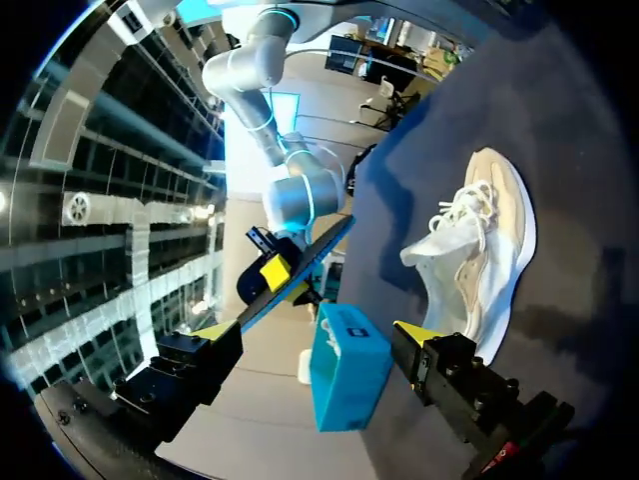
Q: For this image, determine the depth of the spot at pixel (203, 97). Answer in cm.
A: 452.5 cm
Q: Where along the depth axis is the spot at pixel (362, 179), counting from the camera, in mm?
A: 938 mm
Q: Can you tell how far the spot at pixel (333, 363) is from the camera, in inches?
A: 31.2 in
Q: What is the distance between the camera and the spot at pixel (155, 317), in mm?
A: 4364 mm
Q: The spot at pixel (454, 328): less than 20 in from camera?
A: yep
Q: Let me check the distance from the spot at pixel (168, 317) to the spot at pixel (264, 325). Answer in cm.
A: 459.5 cm
